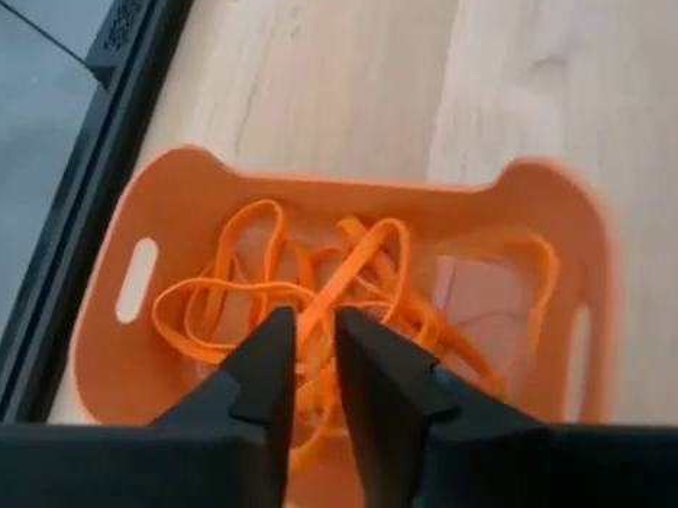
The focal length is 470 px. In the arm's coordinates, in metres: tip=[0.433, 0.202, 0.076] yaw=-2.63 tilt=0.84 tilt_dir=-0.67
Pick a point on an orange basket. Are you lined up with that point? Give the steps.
Orange basket: at (135, 377)
Where the gripper would land, going straight down: (385, 378)
Offset right in the picture: about -0.088 m
Offset up in the picture: about 0.001 m
Picture right, in the arm's axes = (cos(yaw), sin(yaw)) = (cos(-2.63), sin(-2.63)) = (-0.872, -0.490)
Picture up, in the arm's axes = (-sin(yaw), cos(yaw)) = (0.490, -0.872)
Move = offset right * picture right + offset up * picture up = -0.088 * (-0.872, -0.490) + 0.001 * (0.490, -0.872) = (0.077, 0.042) m
Target = tip + move = (0.433, 0.202) + (0.077, 0.042) = (0.510, 0.244) m
Length of the move = sqrt(0.077^2 + 0.042^2) = 0.088 m
Lined up (within 0.02 m)? 0.088 >= 0.02, so no
